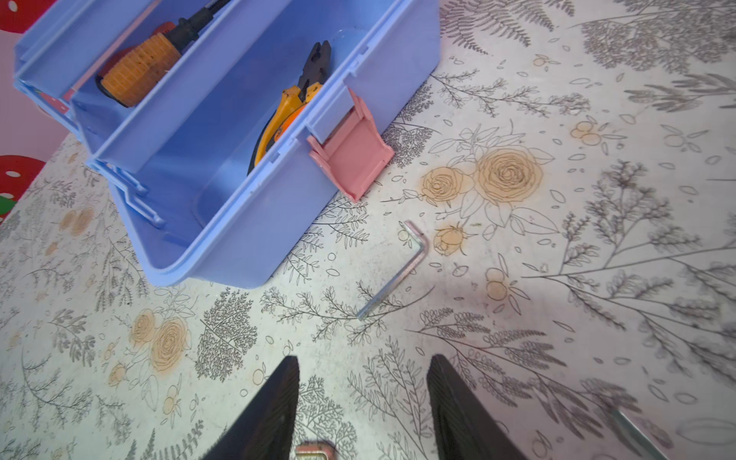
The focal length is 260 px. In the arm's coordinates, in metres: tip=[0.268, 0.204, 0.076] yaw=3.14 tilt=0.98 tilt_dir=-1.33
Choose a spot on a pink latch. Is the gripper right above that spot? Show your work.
Pink latch: pixel (350, 159)
Going straight down, the gripper lands at: (399, 368)
Gap right in the image ~ -0.018 m
Gap up in the image ~ 0.122 m
Image right, in the arm's axes = (cos(yaw), sin(yaw)) = (cos(3.14), sin(3.14)) = (-1.000, 0.002)
Image up, in the arm's axes = (-sin(yaw), cos(yaw)) = (-0.002, -1.000)
Move = gap right * image right + gap up * image up = -0.018 * (-1.000, 0.002) + 0.122 * (-0.002, -1.000) = (0.018, -0.122) m
New position = tip + move = (0.268, 0.204) + (0.018, -0.122) = (0.286, 0.082) m
Distance to move = sqrt(0.018**2 + (-0.122)**2) = 0.123 m
Lined up (within 0.02 m)? 0.123 >= 0.02, so no
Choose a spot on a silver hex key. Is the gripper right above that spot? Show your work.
Silver hex key: pixel (393, 284)
Going straight down, the gripper lands at: (399, 368)
Gap right in the image ~ 0.000 m
Gap up in the image ~ 0.045 m
Image right, in the arm's axes = (cos(yaw), sin(yaw)) = (cos(3.14), sin(3.14)) = (-1.000, 0.002)
Image up, in the arm's axes = (-sin(yaw), cos(yaw)) = (-0.002, -1.000)
Move = gap right * image right + gap up * image up = 0.000 * (-1.000, 0.002) + 0.045 * (-0.002, -1.000) = (0.000, -0.045) m
New position = tip + move = (0.268, 0.204) + (0.000, -0.045) = (0.268, 0.159) m
Distance to move = sqrt(0.000**2 + (-0.045)**2) = 0.045 m
Lined up (within 0.02 m)? 0.045 >= 0.02, so no
